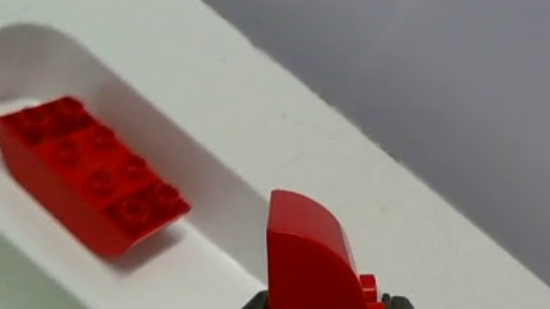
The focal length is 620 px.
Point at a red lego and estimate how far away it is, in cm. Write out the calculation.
Position in the image: (73, 165)
Opposite edges: (16, 112), (149, 235)
Size in the image = sqrt((149 - 16)**2 + (235 - 112)**2) = 181 px
Actual size ~ 6.0 cm
Distance = focal length * actual size / size in the image = 620 * 6.0 / 181 = 20.6 cm
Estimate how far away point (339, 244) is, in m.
0.125
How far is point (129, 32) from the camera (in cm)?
31.3
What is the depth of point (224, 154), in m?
0.291
